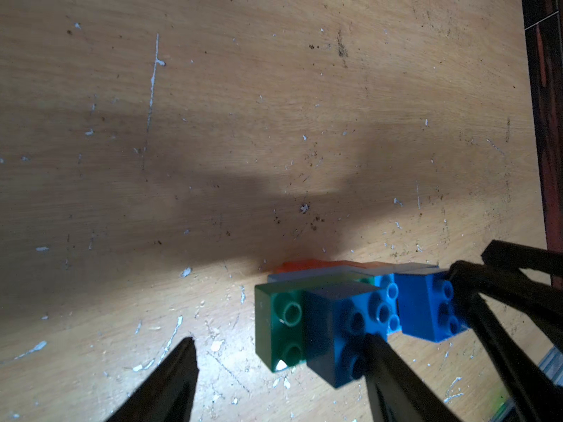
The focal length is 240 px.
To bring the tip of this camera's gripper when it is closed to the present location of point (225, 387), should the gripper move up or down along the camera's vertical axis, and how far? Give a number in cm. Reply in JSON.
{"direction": "down", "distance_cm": 6.4}

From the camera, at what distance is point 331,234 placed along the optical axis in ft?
0.706

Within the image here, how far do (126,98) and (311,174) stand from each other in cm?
14.1

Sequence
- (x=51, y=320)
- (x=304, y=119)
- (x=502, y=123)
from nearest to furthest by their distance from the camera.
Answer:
(x=51, y=320), (x=304, y=119), (x=502, y=123)

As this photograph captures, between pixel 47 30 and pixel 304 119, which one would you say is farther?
pixel 304 119

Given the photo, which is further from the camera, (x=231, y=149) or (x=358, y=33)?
(x=358, y=33)

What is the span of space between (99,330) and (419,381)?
15.6 centimetres

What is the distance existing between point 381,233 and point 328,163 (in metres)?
0.092

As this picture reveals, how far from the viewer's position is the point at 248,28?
0.183m

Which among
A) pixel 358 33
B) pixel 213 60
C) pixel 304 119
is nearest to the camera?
pixel 213 60

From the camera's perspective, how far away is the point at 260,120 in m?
0.184

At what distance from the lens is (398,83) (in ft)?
0.892

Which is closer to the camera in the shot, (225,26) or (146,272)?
(146,272)

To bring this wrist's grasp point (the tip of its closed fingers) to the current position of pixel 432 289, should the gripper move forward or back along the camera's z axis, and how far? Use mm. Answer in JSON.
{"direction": "forward", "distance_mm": 28}

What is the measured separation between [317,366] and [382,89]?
26.2 centimetres

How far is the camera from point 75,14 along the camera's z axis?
0.130 m

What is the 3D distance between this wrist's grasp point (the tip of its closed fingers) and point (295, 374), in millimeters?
122

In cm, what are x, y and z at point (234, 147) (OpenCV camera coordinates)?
(-3.5, -4.3, 17.3)

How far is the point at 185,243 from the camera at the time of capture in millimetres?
154

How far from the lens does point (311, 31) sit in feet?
0.698

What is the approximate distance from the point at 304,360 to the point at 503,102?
53.4 cm

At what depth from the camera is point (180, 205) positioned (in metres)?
0.153

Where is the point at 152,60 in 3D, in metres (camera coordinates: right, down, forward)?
(-0.082, -0.090, 0.149)

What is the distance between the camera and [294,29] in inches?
8.02

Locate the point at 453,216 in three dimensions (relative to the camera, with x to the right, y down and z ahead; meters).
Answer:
(0.224, 0.006, 0.317)

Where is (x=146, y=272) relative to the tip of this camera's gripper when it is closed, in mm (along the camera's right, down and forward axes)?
(-80, -16, 47)

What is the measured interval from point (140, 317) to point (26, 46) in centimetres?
14.9
